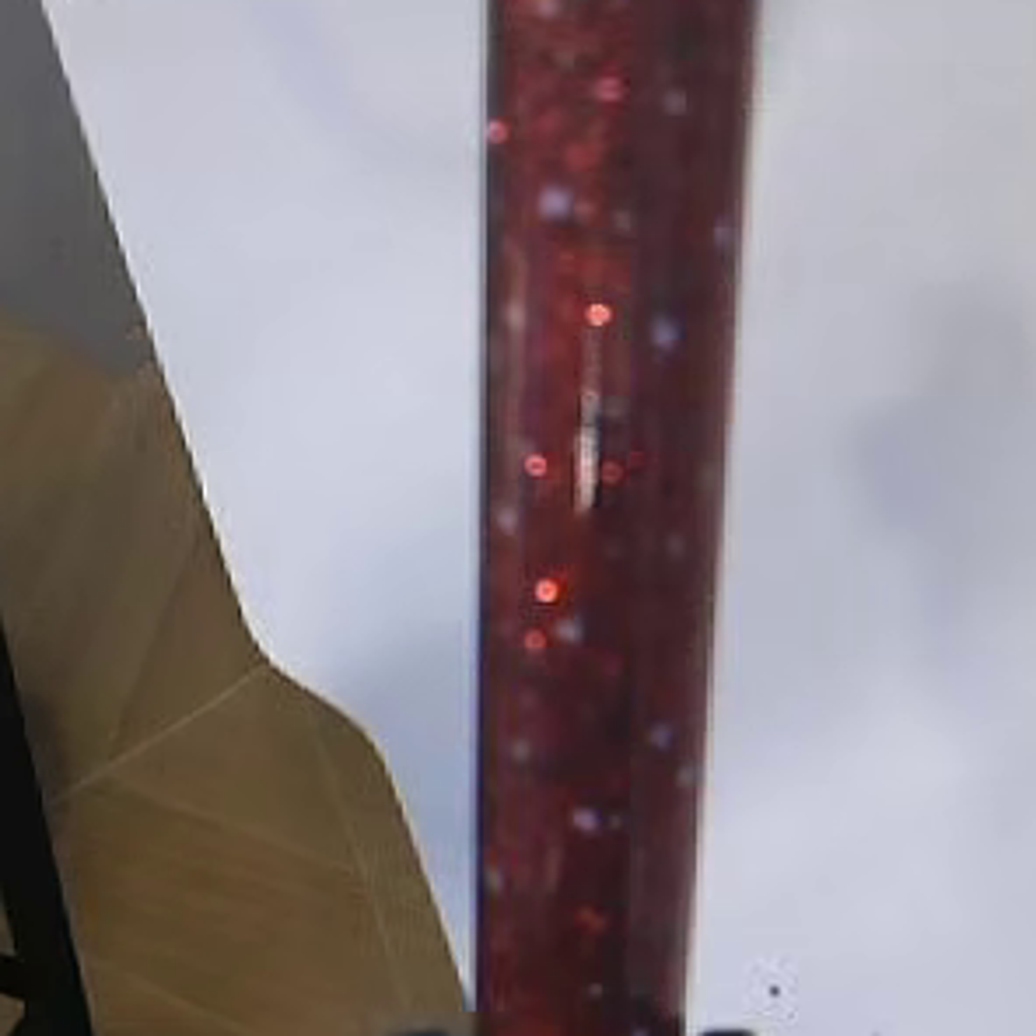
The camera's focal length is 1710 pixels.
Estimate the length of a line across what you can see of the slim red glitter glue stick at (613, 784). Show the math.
Real span: about 1.3 cm
Edges: (480, 781), (697, 786)
Apparent span = sqrt((697 - 480)^2 + (786 - 781)^2) = 217 px
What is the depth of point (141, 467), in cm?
149.9
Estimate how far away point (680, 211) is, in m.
0.087
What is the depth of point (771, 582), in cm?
39.2
